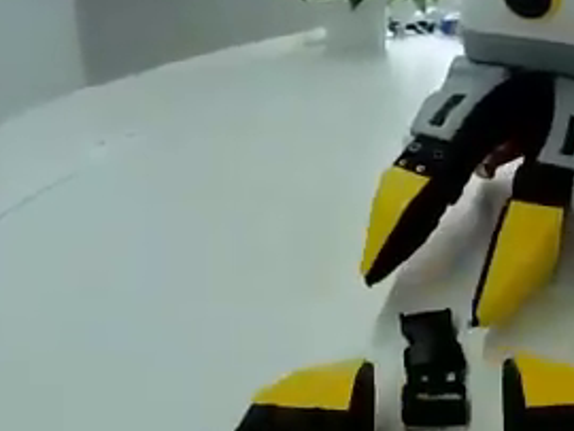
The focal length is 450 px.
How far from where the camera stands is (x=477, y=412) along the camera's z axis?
119 mm

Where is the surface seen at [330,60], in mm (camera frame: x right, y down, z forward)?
(73, -284, 795)

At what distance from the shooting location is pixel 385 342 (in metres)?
0.16

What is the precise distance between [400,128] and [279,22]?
2.32 m

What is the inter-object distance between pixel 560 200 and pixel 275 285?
12.4cm

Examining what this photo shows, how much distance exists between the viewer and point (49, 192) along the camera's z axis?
0.35 m

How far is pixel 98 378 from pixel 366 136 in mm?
285

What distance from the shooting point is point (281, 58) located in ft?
2.92

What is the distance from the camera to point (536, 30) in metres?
0.15

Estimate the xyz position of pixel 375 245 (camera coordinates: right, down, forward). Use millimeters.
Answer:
(33, 11, 168)

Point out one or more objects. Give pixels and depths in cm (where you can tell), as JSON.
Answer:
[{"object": "small black plastic buckle", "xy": [436, 372], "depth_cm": 12.8}, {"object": "white bench", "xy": [43, 298]}]

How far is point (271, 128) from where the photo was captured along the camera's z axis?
42.7cm

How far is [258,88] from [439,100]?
1.512 feet

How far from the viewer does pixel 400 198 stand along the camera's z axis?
171 mm

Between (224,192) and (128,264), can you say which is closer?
(128,264)

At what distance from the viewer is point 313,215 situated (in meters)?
0.25

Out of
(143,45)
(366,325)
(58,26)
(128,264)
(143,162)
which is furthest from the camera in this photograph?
(143,45)

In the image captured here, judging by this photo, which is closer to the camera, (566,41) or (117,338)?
(566,41)
